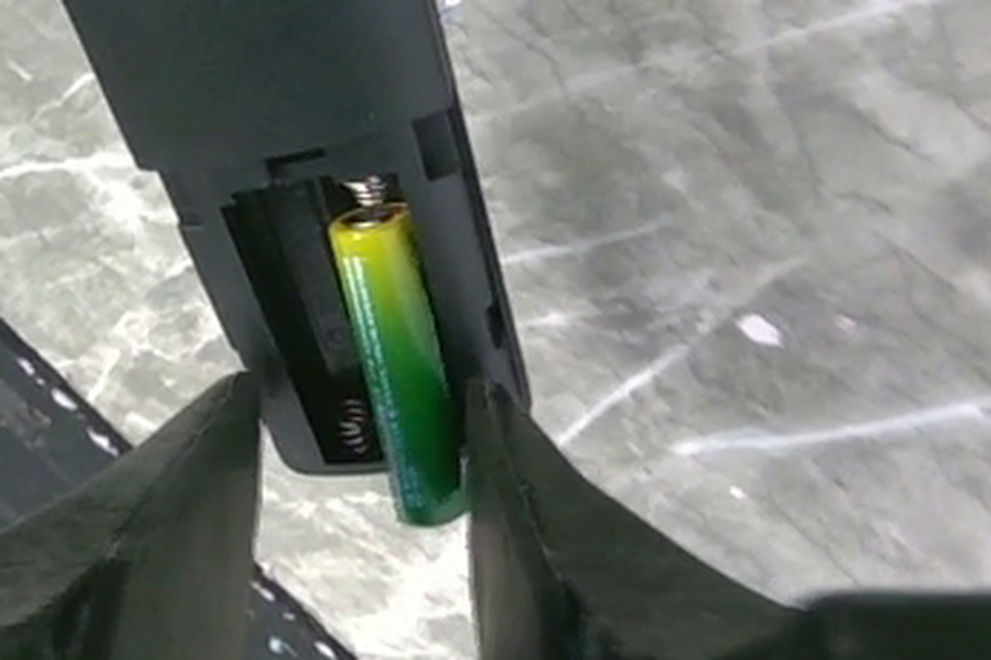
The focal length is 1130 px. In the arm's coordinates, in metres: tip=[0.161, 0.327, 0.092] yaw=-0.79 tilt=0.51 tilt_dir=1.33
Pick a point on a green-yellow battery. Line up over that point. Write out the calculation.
Green-yellow battery: at (372, 241)
Spot straight below the gripper: (370, 381)
Offset right in the picture ≈ 0.003 m
Offset up in the picture ≈ 0.025 m
Picture right, in the arm's axes = (cos(yaw), sin(yaw)) = (cos(-0.79), sin(-0.79)) = (0.704, -0.710)
Picture up, in the arm's axes = (-sin(yaw), cos(yaw)) = (0.710, 0.704)
Move = offset right · picture right + offset up · picture up = 0.003 · (0.704, -0.710) + 0.025 · (0.710, 0.704) = (0.020, 0.015) m
New position = tip + move = (0.161, 0.327) + (0.020, 0.015) = (0.181, 0.342) m
Distance to move = √(0.020² + 0.015²) = 0.025 m
Lined up before moving (within 0.02 m)? 0.025 ≥ 0.02, so no
